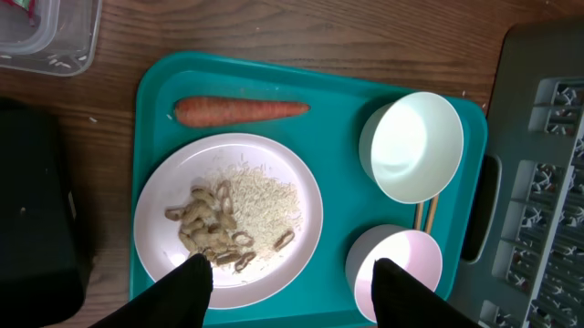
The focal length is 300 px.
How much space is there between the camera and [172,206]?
0.934 feet

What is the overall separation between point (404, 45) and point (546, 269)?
0.31m

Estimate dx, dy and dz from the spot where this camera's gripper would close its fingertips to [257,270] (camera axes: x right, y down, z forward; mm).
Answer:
(-38, 83, 233)

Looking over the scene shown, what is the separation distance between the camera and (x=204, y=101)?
10.27 inches

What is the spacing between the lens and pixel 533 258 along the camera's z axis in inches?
13.42

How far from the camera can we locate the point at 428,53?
34.8cm

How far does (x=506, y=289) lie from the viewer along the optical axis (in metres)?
0.36

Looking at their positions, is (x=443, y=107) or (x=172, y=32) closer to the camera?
(x=172, y=32)

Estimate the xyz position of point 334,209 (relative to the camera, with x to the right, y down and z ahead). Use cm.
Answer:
(4.9, 5.2, 35.2)

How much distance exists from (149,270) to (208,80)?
18.8cm

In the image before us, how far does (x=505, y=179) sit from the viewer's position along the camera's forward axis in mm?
370

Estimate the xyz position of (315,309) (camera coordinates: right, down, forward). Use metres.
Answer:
(0.028, 0.182, 0.373)

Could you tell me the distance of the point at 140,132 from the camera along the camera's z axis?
26.2cm

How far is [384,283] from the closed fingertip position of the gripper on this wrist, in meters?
0.03

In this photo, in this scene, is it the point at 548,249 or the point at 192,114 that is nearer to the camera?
the point at 192,114

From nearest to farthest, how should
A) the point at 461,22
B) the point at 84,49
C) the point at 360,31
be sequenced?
the point at 84,49
the point at 360,31
the point at 461,22

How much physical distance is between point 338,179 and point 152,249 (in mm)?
208

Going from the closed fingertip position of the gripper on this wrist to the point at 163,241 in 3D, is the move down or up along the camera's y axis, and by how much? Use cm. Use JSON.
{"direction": "down", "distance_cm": 4.2}

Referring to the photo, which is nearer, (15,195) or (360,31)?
(15,195)

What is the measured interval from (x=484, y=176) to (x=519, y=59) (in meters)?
0.15

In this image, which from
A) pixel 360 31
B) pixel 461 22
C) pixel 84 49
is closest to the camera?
pixel 84 49

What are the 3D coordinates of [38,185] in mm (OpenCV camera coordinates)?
(-221, 18, 255)

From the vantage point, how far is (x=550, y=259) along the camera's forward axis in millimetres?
338

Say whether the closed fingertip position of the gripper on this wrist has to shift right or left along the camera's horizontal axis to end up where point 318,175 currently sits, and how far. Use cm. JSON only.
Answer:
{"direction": "right", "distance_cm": 2.9}

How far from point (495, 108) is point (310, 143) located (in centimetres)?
25.9

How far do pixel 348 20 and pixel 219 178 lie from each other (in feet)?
0.69

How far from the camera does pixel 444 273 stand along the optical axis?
41.8 centimetres
